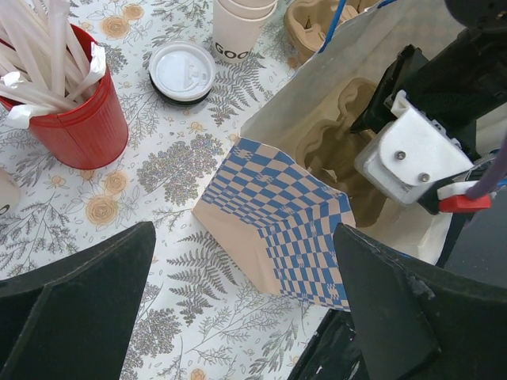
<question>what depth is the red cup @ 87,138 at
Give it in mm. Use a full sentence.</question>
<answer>The depth of the red cup @ 87,138 is 337 mm.</answer>
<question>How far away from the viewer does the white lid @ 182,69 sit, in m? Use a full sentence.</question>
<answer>Along the camera's viewing axis, the white lid @ 182,69 is 0.453 m out.</answer>
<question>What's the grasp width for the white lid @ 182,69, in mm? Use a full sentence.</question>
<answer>From the image, the width of the white lid @ 182,69 is estimated at 94 mm.</answer>
